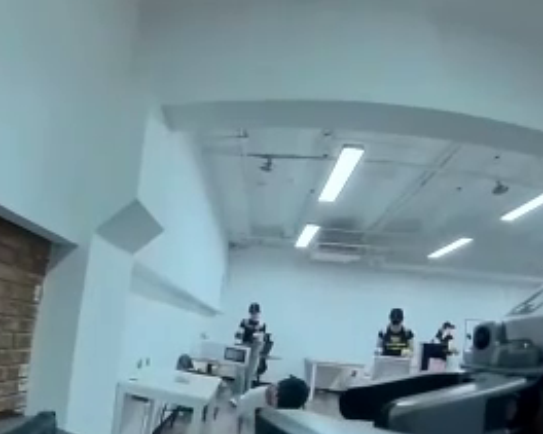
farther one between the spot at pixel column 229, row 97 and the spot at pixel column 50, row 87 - The spot at pixel column 229, row 97
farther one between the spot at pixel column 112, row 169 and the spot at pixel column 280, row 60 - The spot at pixel column 280, row 60
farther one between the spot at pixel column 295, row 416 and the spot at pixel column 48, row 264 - The spot at pixel column 48, row 264
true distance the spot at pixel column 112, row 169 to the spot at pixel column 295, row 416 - 119.4 centimetres
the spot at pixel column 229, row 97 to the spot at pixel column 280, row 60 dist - 31.1 centimetres
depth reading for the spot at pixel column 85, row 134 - 102.3 centimetres
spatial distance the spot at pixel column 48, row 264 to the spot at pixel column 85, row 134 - 53.3 centimetres
